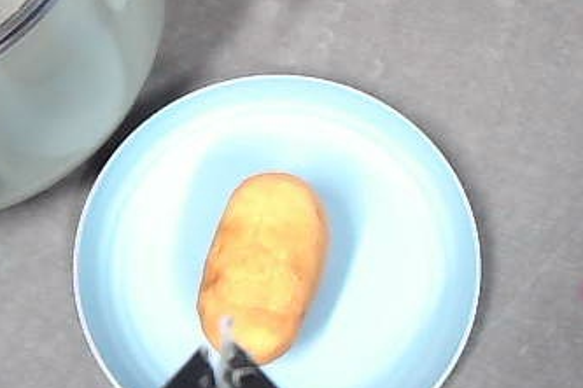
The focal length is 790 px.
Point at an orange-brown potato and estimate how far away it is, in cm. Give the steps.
Location: (263, 270)
Endpoints: (210, 247), (317, 283)
Apparent size = √((317 − 210)² + (283 − 247)²) = 113 px
Physical size ≈ 5.2 cm
Distance = focal length × physical size / apparent size = 790 × 5.2 / 113 = 36.4 cm
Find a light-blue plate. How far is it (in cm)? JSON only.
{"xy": [387, 325], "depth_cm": 39.5}
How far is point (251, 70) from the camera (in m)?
0.458
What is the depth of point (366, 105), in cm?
41.7
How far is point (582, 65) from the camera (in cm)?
43.8
